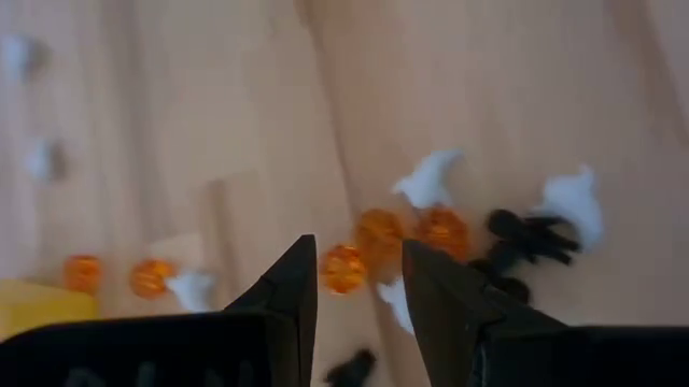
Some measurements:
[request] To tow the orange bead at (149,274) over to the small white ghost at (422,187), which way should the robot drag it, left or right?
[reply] Right.
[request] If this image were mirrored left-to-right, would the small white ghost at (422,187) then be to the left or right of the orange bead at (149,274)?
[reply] Left.
